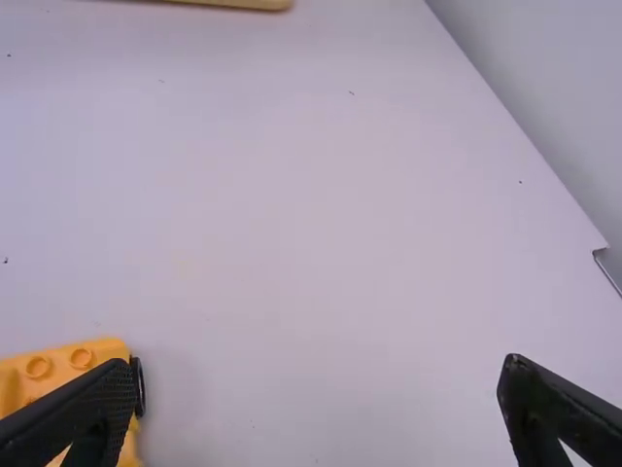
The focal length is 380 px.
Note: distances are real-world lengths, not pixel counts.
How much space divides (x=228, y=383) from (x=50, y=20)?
0.314 m

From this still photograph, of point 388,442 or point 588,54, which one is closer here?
point 388,442

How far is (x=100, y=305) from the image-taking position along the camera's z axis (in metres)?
0.198

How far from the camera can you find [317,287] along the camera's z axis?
23.6 centimetres

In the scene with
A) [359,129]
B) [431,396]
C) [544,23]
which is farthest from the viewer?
[544,23]

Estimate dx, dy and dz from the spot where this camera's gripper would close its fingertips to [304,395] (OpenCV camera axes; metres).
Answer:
(-0.005, 0.048, 0.106)

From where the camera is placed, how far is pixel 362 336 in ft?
0.745

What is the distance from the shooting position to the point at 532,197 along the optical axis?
33.9 cm

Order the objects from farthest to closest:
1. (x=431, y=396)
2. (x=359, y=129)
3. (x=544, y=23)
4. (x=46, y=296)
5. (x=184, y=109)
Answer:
(x=544, y=23) → (x=359, y=129) → (x=184, y=109) → (x=431, y=396) → (x=46, y=296)

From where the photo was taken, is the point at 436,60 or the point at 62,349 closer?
the point at 62,349

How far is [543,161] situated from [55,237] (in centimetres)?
41.4

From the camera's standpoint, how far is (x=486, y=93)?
411mm

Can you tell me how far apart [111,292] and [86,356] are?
0.046 metres

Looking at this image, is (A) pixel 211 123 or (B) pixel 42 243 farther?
(A) pixel 211 123

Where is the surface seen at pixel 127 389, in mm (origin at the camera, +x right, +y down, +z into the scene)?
(-46, 37, 93)

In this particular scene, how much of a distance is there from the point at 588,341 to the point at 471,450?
132mm

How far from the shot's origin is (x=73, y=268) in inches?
8.05

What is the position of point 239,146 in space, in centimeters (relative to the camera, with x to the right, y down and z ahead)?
(-5.3, -6.7, 28.0)

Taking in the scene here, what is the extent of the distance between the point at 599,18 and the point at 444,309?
1.009 feet

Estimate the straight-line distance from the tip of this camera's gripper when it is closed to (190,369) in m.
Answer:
0.121

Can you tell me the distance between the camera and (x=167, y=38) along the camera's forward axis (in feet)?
1.061

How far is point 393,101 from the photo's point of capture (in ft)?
1.176

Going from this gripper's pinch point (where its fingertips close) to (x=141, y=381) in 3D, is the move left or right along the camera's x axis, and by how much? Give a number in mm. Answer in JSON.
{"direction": "left", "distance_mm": 81}

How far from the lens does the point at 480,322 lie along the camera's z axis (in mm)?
254

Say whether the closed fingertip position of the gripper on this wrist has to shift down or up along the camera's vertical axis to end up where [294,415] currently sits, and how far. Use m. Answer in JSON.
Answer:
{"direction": "down", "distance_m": 0.056}

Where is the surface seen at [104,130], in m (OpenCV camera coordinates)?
(-0.141, -0.073, 0.256)

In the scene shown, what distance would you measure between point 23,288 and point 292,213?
156 millimetres
